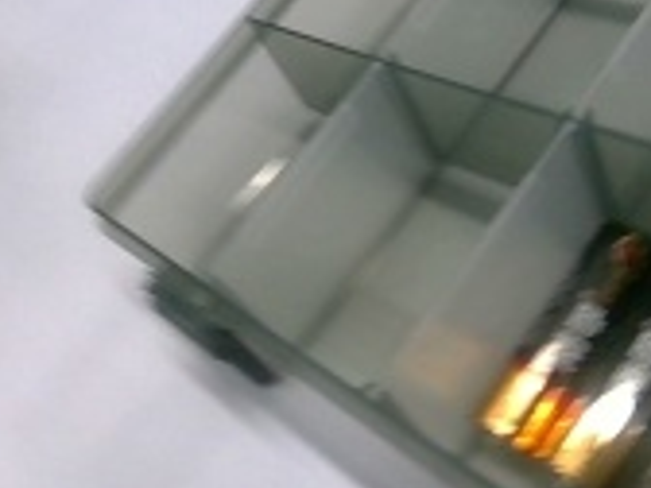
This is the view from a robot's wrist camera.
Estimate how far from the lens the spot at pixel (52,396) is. 23.1cm.
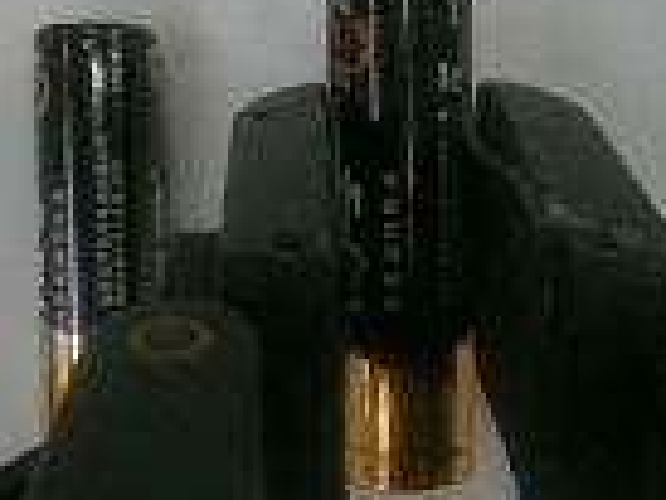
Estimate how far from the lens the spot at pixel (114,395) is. 6.7cm.
